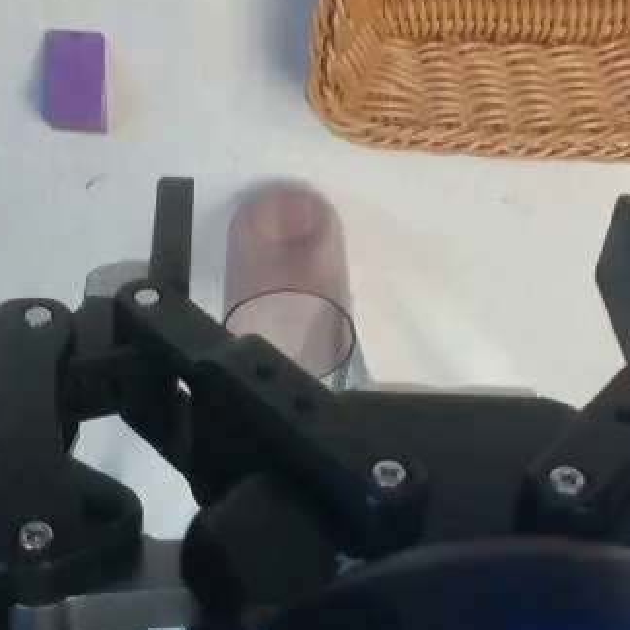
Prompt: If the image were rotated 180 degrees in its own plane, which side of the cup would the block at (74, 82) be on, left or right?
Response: Right

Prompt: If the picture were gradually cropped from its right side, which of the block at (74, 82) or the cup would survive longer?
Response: The block

